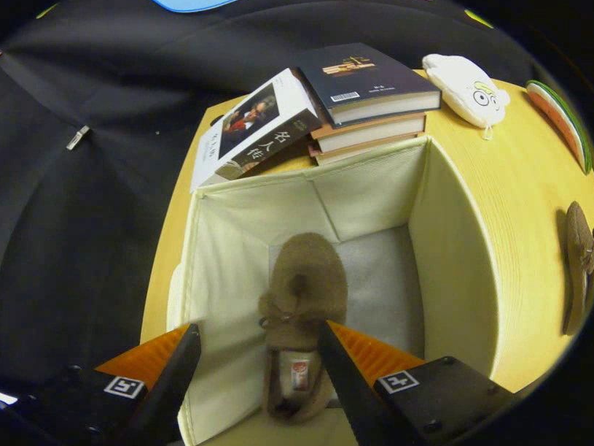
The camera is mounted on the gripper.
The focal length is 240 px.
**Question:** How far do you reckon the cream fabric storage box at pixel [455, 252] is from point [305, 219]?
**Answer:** 15.0 centimetres.

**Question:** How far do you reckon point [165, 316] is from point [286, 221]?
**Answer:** 32.5 centimetres.

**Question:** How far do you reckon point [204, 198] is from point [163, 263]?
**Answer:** 31.9 centimetres.

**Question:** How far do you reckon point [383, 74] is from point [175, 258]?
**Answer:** 51.8 centimetres.

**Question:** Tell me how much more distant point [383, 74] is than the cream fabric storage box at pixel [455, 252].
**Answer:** 13.2 centimetres.

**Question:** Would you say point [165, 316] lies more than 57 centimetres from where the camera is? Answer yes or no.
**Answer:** No.

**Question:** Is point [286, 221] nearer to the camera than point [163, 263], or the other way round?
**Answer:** Point [286, 221].

